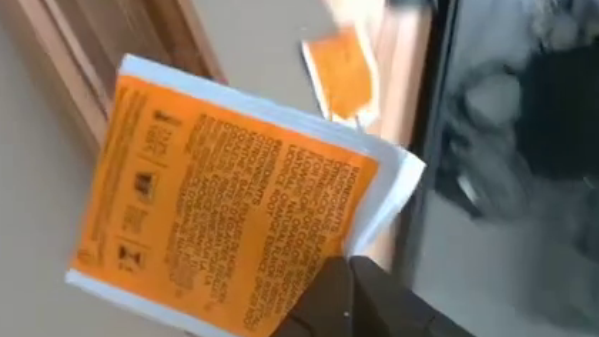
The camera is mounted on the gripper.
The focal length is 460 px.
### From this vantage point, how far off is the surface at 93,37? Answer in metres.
Approx. 0.253 m

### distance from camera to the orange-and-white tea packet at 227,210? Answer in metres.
Approx. 0.110 m

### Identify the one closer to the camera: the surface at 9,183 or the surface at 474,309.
The surface at 9,183

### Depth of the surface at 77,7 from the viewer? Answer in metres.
Approx. 0.248 m

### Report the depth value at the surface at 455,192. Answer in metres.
Approx. 1.260 m

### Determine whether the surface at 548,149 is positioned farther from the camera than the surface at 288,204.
Yes

